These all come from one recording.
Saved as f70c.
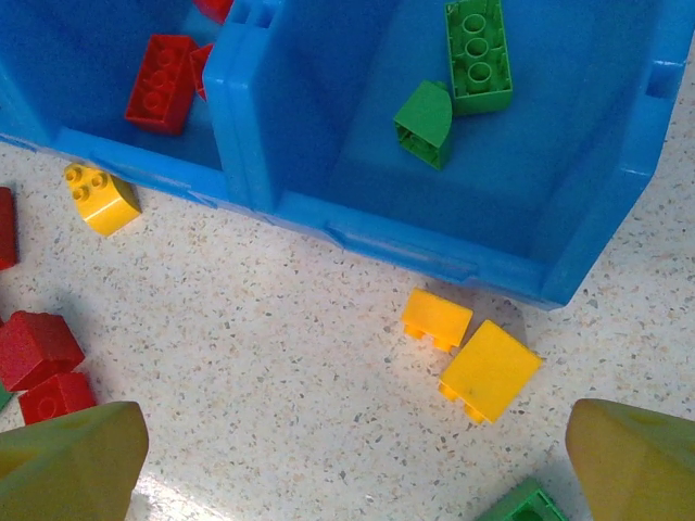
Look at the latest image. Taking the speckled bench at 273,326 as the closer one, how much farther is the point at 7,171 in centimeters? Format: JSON {"estimate_cm": 7.2}
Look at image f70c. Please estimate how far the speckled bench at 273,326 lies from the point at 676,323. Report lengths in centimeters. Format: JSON {"estimate_cm": 21.8}
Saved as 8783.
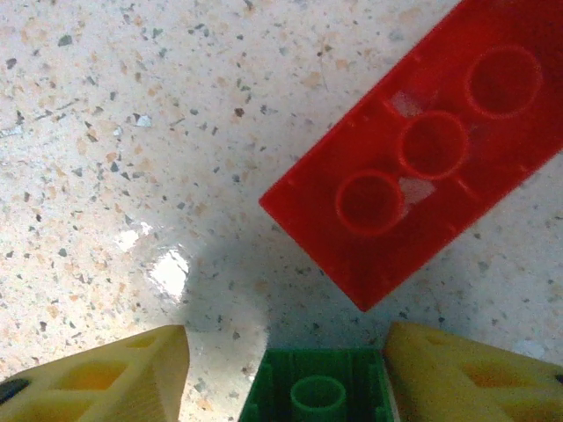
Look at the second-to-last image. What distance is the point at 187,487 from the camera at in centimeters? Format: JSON {"estimate_cm": 25.3}
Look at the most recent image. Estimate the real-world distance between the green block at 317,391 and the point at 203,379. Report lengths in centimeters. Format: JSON {"estimate_cm": 4.2}
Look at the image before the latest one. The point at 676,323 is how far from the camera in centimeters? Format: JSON {"estimate_cm": 21.5}
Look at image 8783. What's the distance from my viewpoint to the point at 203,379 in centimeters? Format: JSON {"estimate_cm": 10.4}
